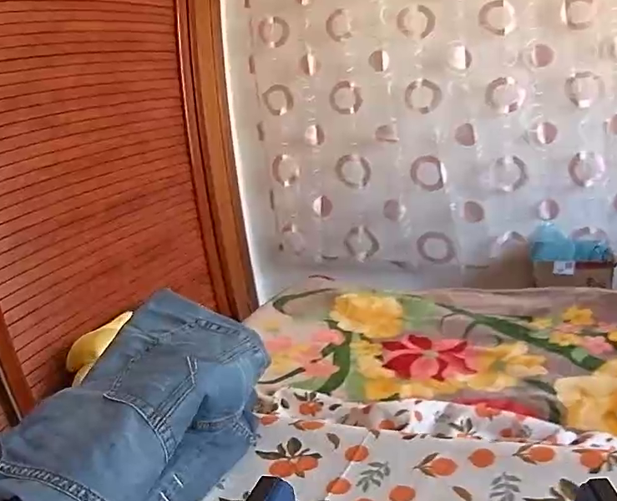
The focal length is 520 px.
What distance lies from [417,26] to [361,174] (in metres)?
0.664

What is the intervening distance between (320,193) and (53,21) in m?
1.462

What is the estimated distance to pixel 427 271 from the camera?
7.145ft

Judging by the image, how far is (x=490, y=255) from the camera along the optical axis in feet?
6.686

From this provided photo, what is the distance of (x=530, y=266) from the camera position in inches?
78.24

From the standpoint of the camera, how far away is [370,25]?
1.978m

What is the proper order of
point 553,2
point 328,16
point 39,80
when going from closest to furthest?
point 39,80
point 553,2
point 328,16

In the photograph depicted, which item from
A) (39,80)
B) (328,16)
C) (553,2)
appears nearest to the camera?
(39,80)

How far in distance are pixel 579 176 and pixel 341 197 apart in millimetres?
990

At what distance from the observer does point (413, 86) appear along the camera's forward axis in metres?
1.987

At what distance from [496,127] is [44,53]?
1.580 m

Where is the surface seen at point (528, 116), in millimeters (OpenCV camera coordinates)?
(803, -545, 1832)

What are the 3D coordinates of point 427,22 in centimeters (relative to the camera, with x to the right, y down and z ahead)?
(41.3, -91.7, 189.1)

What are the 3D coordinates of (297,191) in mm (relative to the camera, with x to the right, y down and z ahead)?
(-54, -263, 2326)

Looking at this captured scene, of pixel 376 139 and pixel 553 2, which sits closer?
pixel 553 2

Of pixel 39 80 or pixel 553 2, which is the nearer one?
pixel 39 80

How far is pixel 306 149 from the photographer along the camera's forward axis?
7.390 feet

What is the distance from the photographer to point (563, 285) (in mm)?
1815

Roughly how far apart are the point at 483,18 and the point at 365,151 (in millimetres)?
729

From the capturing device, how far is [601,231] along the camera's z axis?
182.6 centimetres

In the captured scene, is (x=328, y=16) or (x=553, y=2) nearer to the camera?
(x=553, y=2)

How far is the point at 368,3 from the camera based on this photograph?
1.956m

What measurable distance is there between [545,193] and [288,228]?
3.725 ft
